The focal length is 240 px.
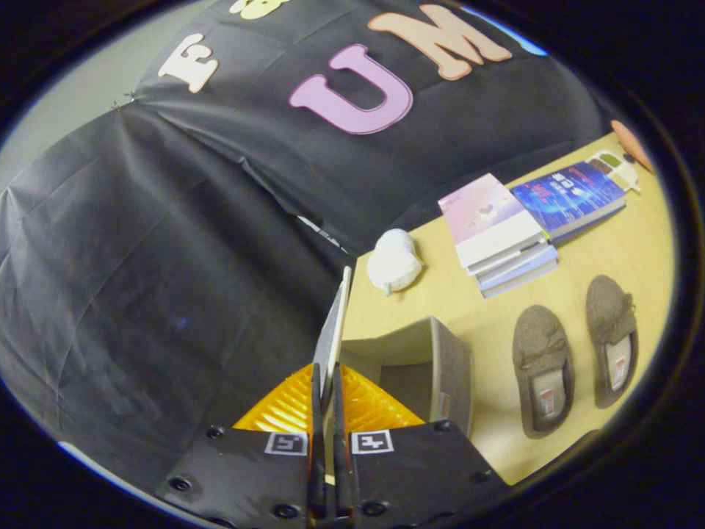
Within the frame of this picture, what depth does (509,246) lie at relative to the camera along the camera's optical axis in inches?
13.09

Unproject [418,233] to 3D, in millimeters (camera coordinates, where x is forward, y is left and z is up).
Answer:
(691, -198, 106)

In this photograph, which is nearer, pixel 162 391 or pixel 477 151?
pixel 162 391

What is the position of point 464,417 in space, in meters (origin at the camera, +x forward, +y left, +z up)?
(0.251, -0.170, -0.247)

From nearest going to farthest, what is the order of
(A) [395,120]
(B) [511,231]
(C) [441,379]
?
(C) [441,379] < (B) [511,231] < (A) [395,120]

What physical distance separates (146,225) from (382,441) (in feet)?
2.366

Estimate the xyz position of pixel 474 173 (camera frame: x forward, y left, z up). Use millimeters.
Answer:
(681, -412, 348)

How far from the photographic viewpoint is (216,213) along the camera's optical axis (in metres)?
0.643

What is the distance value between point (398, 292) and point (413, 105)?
61.6 cm

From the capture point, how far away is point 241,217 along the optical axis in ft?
2.339

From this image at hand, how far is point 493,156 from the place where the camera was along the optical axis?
1.994 feet

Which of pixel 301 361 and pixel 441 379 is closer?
pixel 441 379

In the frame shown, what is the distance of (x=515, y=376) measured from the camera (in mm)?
275

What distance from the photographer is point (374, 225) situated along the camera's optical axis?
0.907m

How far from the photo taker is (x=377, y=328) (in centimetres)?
56.9

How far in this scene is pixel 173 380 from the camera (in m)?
0.386

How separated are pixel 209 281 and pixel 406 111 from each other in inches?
30.87

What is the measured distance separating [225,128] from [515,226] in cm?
90.9

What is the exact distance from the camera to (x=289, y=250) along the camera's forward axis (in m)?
0.809

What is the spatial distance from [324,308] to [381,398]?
0.758 m

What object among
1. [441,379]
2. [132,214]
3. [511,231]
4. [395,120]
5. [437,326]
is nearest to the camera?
[441,379]

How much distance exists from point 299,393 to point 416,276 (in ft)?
1.618

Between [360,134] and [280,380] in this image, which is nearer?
[280,380]
